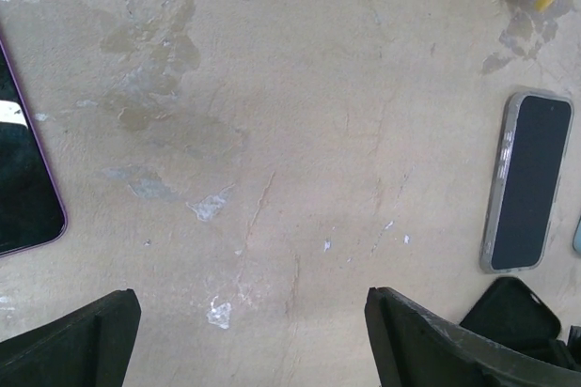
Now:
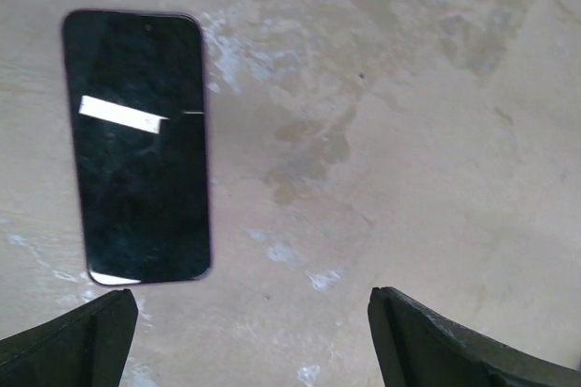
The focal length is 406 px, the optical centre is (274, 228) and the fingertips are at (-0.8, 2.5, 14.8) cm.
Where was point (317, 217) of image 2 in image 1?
[181, 138]
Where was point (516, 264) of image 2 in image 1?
[406, 150]
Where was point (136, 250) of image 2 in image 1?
out of view
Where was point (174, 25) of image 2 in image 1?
out of view
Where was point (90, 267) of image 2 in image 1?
out of view
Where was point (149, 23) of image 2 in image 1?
out of view
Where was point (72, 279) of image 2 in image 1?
out of view
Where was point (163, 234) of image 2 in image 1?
out of view
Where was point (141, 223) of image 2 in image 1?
out of view
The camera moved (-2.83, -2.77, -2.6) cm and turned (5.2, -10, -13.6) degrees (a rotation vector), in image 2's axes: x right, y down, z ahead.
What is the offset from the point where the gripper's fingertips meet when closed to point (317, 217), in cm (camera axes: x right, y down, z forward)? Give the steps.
In image 1: (181, 138)
Lens distortion: small
Corrected for the turn = (181, 138) rotated by (-5.2, 10, 13.6) degrees = (272, 167)
Disparity in y = 167 - 217 = -50 px
Pixels from centre = 167 - 228 = -61 px
Depth = (focal length × move down - pixels from centre × move ahead) / disparity = (406 × (-2.77) - (-61) × (-2.6)) / (-50) = (-1124.62 - 158.6) / (-50) = -1283.22 / (-50) = 25.7 cm
Right of the camera = (x - centre x) × depth / focal length = (317 - 274) × 25.7 / 406 = 2.7 cm
Down from the camera = (y - centre y) × depth / focal length = (217 - 228) × 25.7 / 406 = -0.7 cm
Offset = (right, down, depth) - fingertips = (2.7, -0.7, 25.7) - (-0.8, 2.5, 14.8) = (3.5, -3.2, 10.9) cm
Between the fingers? no
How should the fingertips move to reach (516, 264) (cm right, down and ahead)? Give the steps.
In image 1: (406, 150)
Lens distortion: small
Corrected for the turn = (406, 150) rotated by (-5.2, 10, 13.6) degrees = (499, 227)
Disparity in y = 227 - 264 = -37 px
Pixels from centre = 227 - 228 = -1 px
Depth = (focal length × move down - pixels from centre × move ahead) / disparity = (406 × (-2.77) - (-1) × (-2.6)) / (-37) = (-1124.62 - 2.6) / (-37) = -1127.22 / (-37) = 30.5 cm
Right of the camera ≈ 18.4 cm
Down from the camera ≈ 2.7 cm
Offset = (right, down, depth) - fingertips = (18.4, 2.7, 30.5) - (-0.8, 2.5, 14.8) = (19.2, 0.2, 15.7) cm
Between the fingers? no
